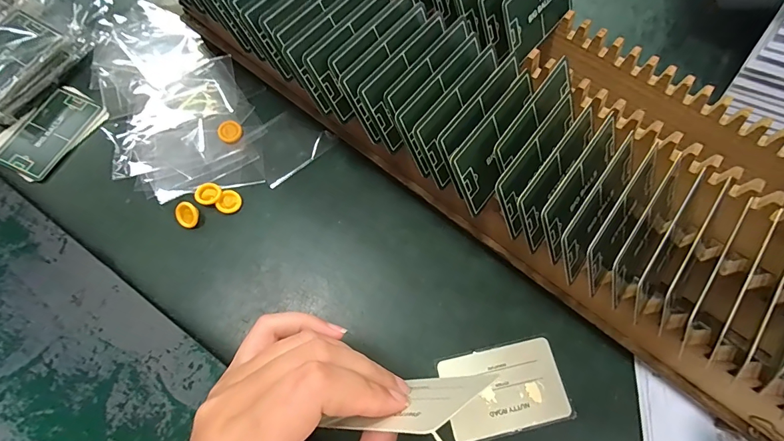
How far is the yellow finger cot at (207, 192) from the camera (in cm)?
31.4
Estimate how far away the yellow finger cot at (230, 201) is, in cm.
31.3
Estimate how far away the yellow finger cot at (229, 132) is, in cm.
33.5
